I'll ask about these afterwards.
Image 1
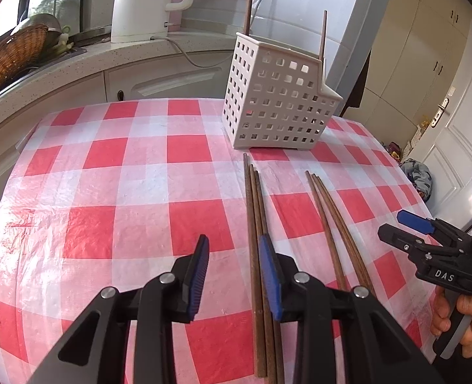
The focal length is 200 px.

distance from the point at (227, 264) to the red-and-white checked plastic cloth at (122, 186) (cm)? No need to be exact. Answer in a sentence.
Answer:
I'd say 14 centimetres.
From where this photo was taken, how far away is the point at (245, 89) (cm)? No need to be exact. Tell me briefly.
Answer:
Roughly 21 centimetres.
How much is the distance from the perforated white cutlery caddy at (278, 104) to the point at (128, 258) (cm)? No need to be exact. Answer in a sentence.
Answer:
It comes to 24 centimetres.
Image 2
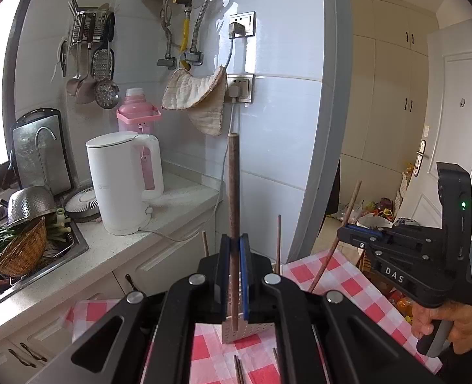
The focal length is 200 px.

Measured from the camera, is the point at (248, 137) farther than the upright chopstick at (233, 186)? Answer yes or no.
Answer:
Yes.
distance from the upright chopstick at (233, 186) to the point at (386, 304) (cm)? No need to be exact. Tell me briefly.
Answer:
62 centimetres or so.
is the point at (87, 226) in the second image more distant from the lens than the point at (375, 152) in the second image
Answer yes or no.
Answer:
No.
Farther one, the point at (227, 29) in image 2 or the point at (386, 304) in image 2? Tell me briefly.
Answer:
Looks like the point at (227, 29) in image 2.
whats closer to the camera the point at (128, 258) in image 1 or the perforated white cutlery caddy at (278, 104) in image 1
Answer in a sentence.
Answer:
That's the point at (128, 258) in image 1.
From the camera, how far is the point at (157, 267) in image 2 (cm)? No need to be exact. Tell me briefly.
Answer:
Maybe 59 centimetres.
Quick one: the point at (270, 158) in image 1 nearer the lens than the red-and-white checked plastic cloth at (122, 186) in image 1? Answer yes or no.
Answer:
No.
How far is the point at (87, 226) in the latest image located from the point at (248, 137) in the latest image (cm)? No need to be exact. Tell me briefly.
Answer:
About 58 centimetres apart.
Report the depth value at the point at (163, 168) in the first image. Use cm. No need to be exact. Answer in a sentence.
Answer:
The camera is 22 centimetres from the point at (163, 168) in the first image.
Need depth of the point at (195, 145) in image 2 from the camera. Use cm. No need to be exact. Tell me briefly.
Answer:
74 centimetres or so.
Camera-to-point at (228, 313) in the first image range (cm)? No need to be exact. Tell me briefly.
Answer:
14 centimetres.
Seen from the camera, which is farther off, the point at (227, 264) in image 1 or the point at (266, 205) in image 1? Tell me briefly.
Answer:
The point at (266, 205) in image 1, by depth.
